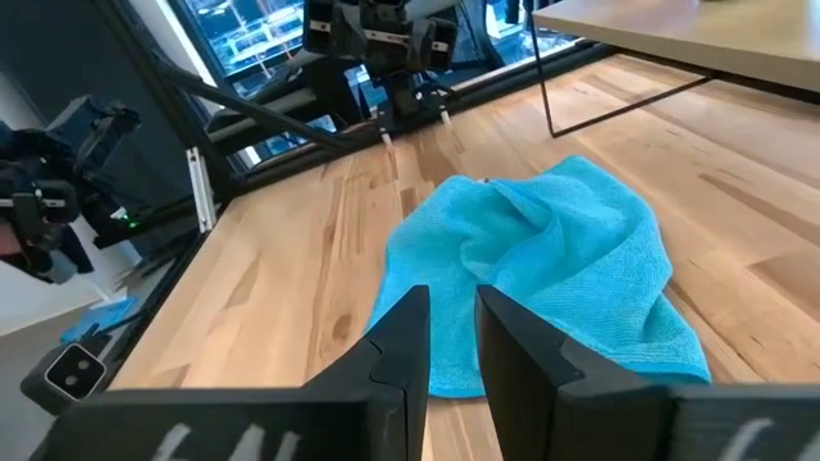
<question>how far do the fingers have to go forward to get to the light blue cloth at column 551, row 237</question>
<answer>18.4 centimeters</answer>
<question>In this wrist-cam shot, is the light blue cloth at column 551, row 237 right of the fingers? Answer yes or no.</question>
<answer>yes</answer>
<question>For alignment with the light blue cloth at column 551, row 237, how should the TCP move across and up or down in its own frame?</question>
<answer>8.6 centimeters to the right, 5.4 centimeters down</answer>
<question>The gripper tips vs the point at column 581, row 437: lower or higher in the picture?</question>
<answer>higher</answer>
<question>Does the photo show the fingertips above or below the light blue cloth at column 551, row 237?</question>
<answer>below</answer>
